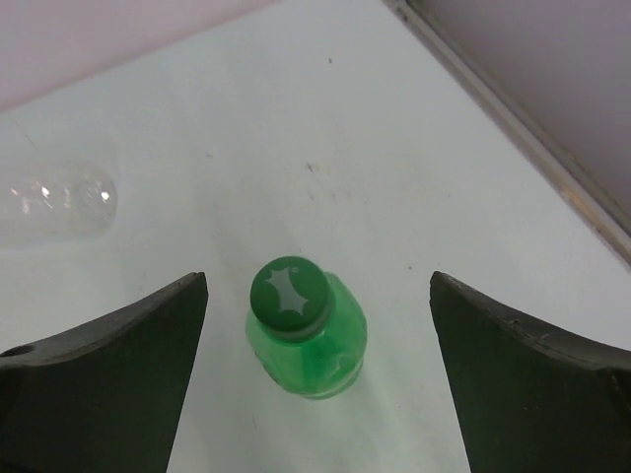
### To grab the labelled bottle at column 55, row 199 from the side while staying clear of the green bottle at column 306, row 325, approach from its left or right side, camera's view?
left

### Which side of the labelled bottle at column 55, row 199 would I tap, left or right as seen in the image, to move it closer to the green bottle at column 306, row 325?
left

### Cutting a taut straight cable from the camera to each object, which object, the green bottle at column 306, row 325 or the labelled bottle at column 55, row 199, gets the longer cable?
the labelled bottle

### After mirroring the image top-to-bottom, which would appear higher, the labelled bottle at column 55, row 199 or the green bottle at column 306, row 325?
the green bottle

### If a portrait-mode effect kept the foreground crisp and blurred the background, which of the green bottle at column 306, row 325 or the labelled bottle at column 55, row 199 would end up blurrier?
the labelled bottle

